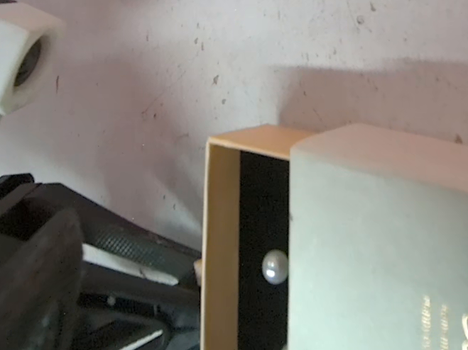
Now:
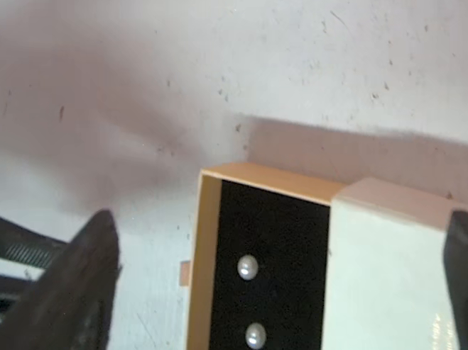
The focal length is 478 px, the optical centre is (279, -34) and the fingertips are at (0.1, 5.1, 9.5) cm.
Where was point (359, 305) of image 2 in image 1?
[329, 285]
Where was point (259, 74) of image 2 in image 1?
[233, 14]
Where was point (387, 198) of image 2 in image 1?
[366, 146]
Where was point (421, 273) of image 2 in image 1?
[402, 241]
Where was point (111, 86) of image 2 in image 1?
[98, 50]
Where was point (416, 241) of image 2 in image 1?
[393, 199]
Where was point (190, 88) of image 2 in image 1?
[167, 41]
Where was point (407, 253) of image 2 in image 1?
[383, 216]
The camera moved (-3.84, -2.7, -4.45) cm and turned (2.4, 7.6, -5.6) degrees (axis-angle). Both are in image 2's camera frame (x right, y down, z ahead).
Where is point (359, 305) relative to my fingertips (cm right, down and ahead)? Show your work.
In image 1: (329, 285)
Lens distortion: small
Without the rotation = (329, 285) rotated by (-2.4, -7.6, 5.6) degrees = (233, 315)
Disparity in x = 233 - 359 = -126 px
Pixels from centre = 233 - 279 = -46 px
Depth = (focal length * move right - pixels from centre * move ahead) / disparity = (478 * (-3.84) - (-46) * (-4.45)) / (-126) = (-1835.52 - 204.7) / (-126) = -2040.22 / (-126) = 16.2 cm
Right of the camera: about 2.7 cm
Down from the camera: about 10.7 cm
Offset = (right, down, depth) - fingertips = (2.7, 10.7, 16.2) - (0.1, 5.1, 9.5) = (2.6, 5.6, 6.7) cm
Would closing now pinch that exact spot? no
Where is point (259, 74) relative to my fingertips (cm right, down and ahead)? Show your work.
In image 1: (233, 14)
Lens distortion: small
Without the rotation = (233, 14) rotated by (-2.4, -7.6, 5.6) degrees = (162, 28)
Disparity in x = 162 - 259 = -97 px
Pixels from centre = 162 - 279 = -117 px
Depth = (focal length * move right - pixels from centre * move ahead) / disparity = (478 * (-3.84) - (-117) * (-4.45)) / (-97) = (-1835.52 - 520.65) / (-97) = -2356.17 / (-97) = 24.3 cm
Right of the camera: about -1.0 cm
Down from the camera: about 5.1 cm
Offset = (right, down, depth) - fingertips = (-1.0, 5.1, 24.3) - (0.1, 5.1, 9.5) = (-1.1, 0.0, 14.8) cm
Would closing now pinch that exact spot? no
